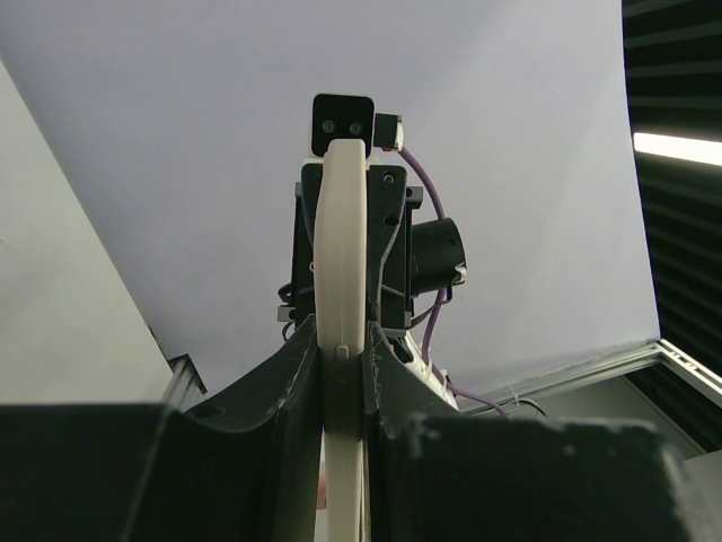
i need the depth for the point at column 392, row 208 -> about 25.1 cm
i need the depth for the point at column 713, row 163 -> about 208.3 cm
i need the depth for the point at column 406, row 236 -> about 27.2 cm
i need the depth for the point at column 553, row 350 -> about 92.2 cm
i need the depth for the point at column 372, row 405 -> about 7.8 cm
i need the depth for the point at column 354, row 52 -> about 70.9 cm
